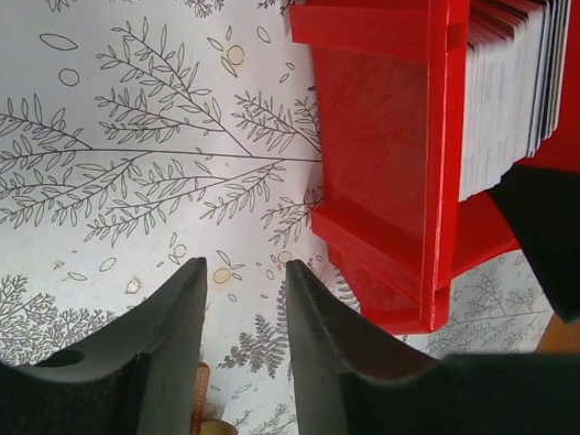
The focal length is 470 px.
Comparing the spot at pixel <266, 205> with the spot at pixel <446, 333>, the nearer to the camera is the spot at pixel <266, 205>.
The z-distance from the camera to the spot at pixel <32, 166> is 15.3 cm.
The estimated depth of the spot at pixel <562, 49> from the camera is 17.2 cm.
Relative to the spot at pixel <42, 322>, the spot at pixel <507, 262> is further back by 18.1 cm.
